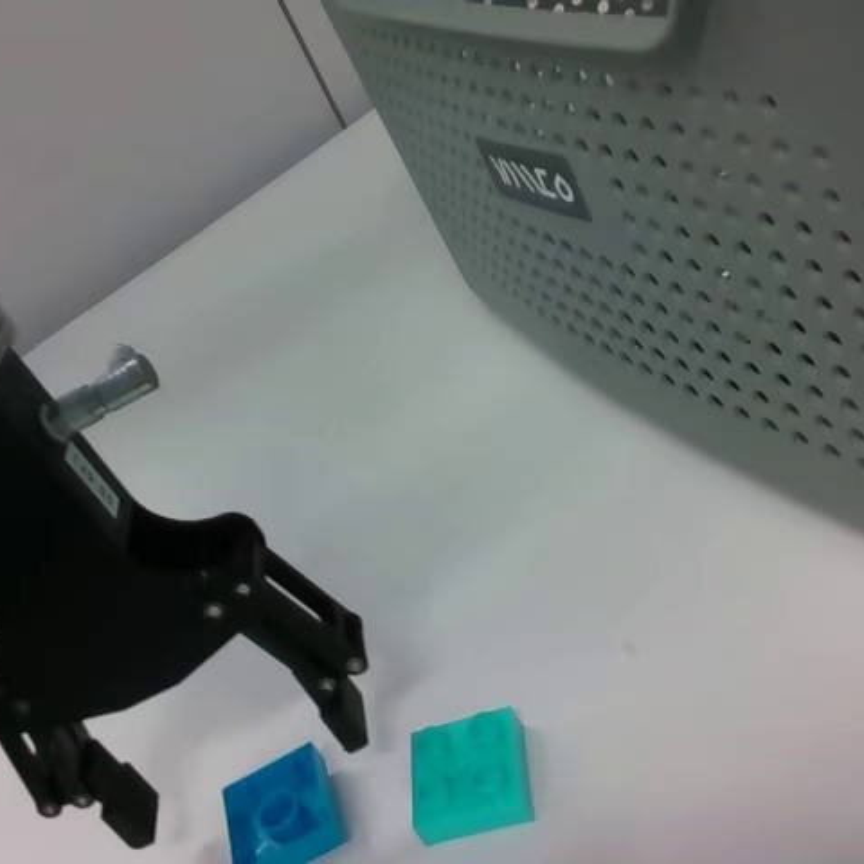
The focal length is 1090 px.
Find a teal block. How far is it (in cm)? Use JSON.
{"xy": [468, 764], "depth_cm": 30.0}
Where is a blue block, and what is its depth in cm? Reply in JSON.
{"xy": [285, 819], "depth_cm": 31.4}
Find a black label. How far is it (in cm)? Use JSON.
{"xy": [537, 179], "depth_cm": 32.7}
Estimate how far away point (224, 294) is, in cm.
64.3
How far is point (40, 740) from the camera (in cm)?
29.5
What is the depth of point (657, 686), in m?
0.30
